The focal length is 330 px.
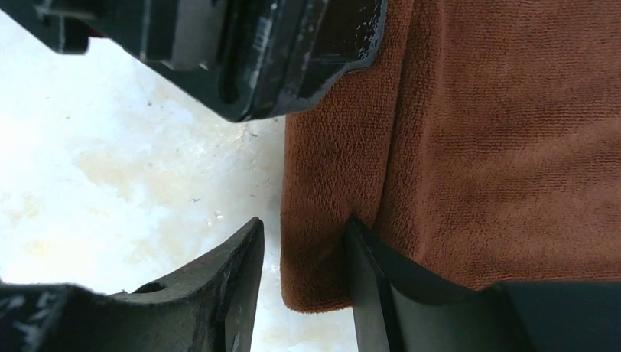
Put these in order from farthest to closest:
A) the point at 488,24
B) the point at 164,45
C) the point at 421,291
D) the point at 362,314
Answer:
the point at 488,24 > the point at 362,314 > the point at 421,291 > the point at 164,45

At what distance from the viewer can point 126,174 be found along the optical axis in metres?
0.15

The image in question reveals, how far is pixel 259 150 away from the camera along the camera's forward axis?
0.15 meters

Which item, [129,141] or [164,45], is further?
[129,141]

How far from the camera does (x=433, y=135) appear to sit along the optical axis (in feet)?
0.45

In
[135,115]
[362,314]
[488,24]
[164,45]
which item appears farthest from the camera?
[135,115]

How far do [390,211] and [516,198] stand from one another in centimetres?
5.7

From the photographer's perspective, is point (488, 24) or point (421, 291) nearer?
point (421, 291)

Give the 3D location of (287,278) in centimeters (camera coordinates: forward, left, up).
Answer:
(14.5, 1.0, -4.5)

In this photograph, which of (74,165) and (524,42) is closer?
(524,42)

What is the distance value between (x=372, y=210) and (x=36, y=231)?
16.2 cm

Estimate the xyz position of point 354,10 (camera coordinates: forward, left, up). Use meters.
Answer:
(0.083, -0.011, 0.042)

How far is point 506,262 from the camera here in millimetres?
149

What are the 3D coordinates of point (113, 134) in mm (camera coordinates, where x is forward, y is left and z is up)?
(151, 90, 19)

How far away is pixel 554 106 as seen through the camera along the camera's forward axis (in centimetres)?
13.4

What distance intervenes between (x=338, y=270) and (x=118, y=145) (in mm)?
115

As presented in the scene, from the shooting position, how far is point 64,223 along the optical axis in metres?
0.16

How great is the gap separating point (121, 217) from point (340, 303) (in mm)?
112

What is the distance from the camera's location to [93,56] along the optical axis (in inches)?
5.63

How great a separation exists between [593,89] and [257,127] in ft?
0.47

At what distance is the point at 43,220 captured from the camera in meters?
0.16

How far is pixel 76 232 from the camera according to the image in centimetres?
16.2
